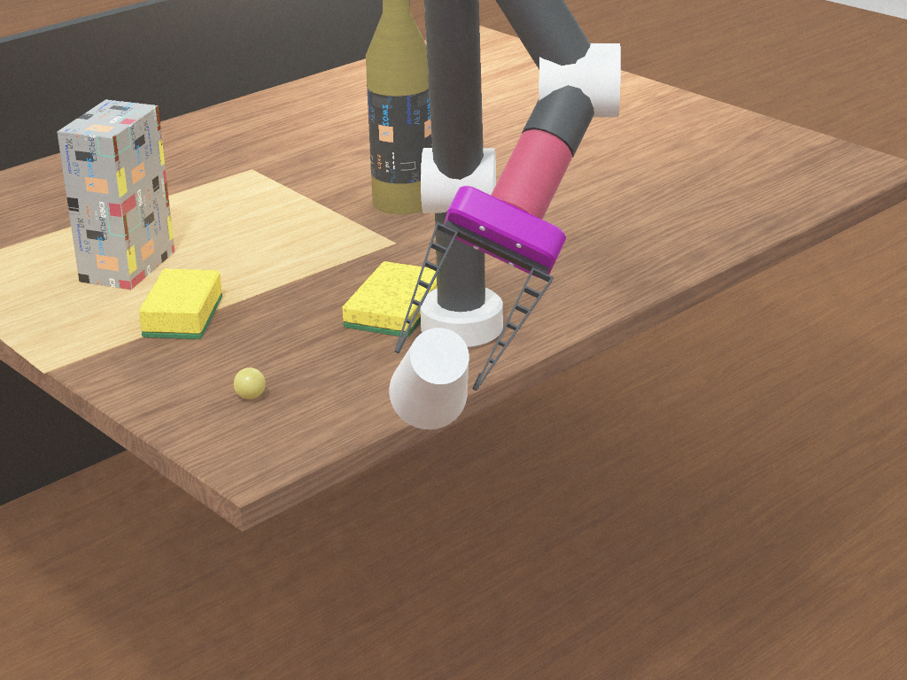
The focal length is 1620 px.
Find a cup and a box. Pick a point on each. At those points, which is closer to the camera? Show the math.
Cup: at (431, 380), depth ≈ 128.3 cm
Box: at (117, 193), depth ≈ 172.1 cm
Depths: 128.3 < 172.1
Closer to the camera: cup
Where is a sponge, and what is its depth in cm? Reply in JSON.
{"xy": [387, 299], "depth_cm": 169.1}
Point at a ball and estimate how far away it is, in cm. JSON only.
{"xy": [249, 383], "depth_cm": 154.9}
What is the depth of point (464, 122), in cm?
152.3
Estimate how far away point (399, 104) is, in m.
1.874
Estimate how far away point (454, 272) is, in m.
1.623
